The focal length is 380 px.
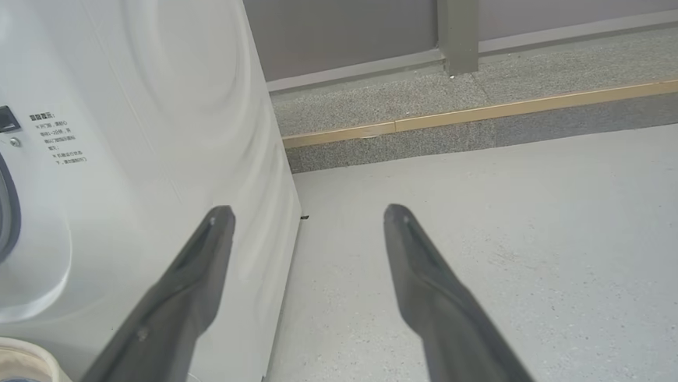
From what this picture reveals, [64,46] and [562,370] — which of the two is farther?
[562,370]

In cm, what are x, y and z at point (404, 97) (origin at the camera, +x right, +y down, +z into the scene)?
(18.1, -26.3, 106.9)

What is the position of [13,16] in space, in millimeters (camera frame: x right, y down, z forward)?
(-222, -118, 230)

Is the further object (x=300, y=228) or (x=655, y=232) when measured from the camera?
(x=300, y=228)

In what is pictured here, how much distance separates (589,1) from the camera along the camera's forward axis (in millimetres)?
1081

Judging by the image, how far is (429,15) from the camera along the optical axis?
1.168 meters

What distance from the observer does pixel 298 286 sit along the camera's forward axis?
730 mm

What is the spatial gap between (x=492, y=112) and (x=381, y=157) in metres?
0.291

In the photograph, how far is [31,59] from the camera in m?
0.247

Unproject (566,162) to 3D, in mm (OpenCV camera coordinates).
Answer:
(510, -65, 890)

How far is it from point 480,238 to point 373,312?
25.4 cm

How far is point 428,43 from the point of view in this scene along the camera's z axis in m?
1.218

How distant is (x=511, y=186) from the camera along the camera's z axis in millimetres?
857

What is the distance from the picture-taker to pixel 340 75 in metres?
1.194

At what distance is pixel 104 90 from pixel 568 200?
32.25 inches

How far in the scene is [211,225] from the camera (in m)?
0.098

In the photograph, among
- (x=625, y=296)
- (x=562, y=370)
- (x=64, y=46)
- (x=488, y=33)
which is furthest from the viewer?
(x=488, y=33)

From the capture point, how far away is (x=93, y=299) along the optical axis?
16.07 inches

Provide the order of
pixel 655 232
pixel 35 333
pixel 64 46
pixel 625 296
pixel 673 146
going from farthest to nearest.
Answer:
pixel 673 146 > pixel 655 232 > pixel 625 296 > pixel 35 333 > pixel 64 46

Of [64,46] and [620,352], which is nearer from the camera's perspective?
[64,46]

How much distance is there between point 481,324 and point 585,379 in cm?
57.0

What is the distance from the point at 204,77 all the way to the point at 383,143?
0.608 meters

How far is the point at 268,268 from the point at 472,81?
0.777m
